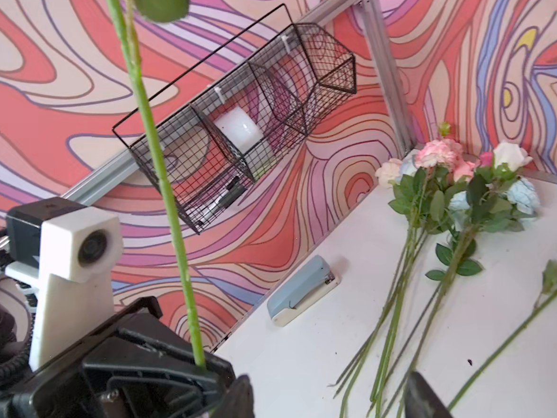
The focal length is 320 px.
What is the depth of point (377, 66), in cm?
75.2
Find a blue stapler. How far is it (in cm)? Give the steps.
Pixel: (301, 290)
Edges: (270, 316), (329, 267)
Size in the image = √((329 − 270)² + (316 − 267)²) = 77 px
Physical size ≈ 14.2 cm
Depth = focal length × physical size ÷ size in the image = 320 × 14.2 ÷ 77 = 59.0 cm
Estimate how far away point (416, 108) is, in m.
0.793
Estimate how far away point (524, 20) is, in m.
0.508
